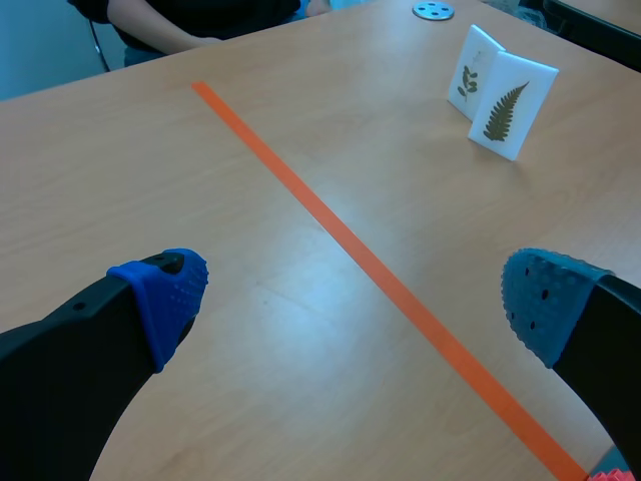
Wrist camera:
Q1. Does the surface at (45, 373) lie farther from the camera than the surface at (471, 213)? Return a boolean.
A1. False

Q2. In terms of depth, which comes first from the camera: the surface at (154, 75) or the surface at (234, 425)? Tell me briefly.
A2. That would be the surface at (234, 425).

Q3. Need depth of the surface at (202, 423) from the camera. Tell me briefly.
A3. 10.9 inches.

Q4. How far apart are the surface at (202, 423) and the surface at (234, 425) in real space, point to point? Tell me briefly.
A4. Just about 0.9 inches.

Q5. Let me know whether the surface at (593, 425) is farther from the camera than 5 inches. Return a boolean.
A5. True

Q6. Say the depth of the surface at (130, 454). Tell me briefly.
A6. About 10.4 inches.

